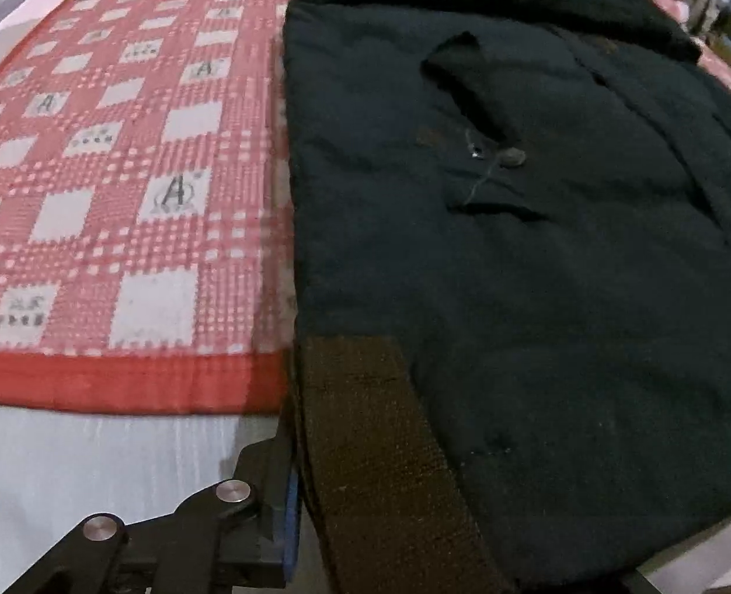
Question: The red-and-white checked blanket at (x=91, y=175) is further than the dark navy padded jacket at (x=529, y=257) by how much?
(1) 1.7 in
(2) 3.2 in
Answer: 1

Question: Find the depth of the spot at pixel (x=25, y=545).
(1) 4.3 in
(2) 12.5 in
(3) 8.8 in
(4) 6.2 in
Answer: 1

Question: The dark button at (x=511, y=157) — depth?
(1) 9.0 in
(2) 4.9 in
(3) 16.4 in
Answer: 1

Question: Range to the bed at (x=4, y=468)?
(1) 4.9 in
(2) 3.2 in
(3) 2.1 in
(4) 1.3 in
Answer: 1

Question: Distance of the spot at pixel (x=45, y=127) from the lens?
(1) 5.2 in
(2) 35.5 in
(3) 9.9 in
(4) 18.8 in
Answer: 3

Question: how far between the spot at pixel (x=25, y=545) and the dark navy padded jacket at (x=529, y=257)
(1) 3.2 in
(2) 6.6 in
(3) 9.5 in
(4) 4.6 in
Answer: 3

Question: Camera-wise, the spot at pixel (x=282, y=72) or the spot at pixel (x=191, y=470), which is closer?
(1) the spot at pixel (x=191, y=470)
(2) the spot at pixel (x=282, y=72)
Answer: 1

